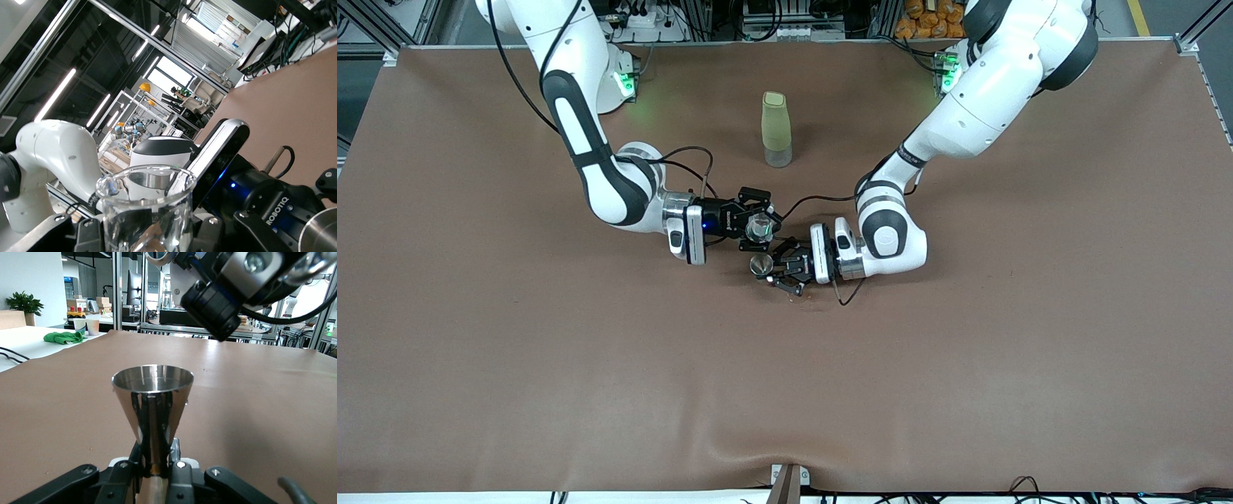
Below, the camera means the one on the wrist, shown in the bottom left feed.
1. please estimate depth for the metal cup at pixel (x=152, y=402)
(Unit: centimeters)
about 10.4 cm
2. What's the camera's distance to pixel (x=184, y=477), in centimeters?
about 10.8 cm
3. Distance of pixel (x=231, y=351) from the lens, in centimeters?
about 94.5 cm
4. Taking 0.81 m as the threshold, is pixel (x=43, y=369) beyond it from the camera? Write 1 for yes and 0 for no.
0
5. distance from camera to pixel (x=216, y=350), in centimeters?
about 95.8 cm
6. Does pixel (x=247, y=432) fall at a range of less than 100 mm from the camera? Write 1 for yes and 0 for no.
0
